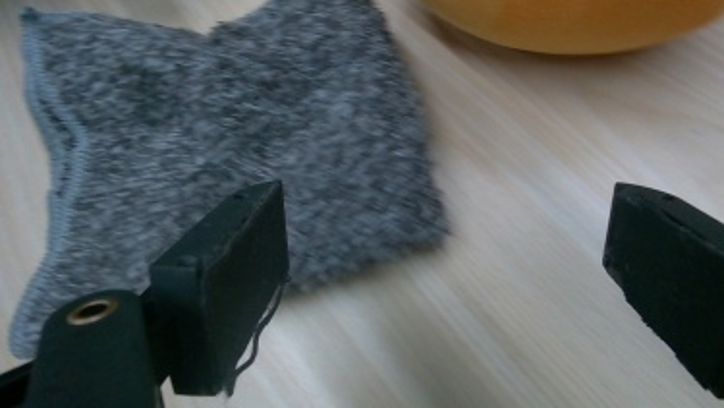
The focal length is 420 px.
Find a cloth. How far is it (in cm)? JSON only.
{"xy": [222, 126], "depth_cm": 15.5}
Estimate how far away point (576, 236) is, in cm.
15.1
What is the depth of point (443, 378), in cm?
13.4
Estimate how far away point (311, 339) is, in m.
0.141
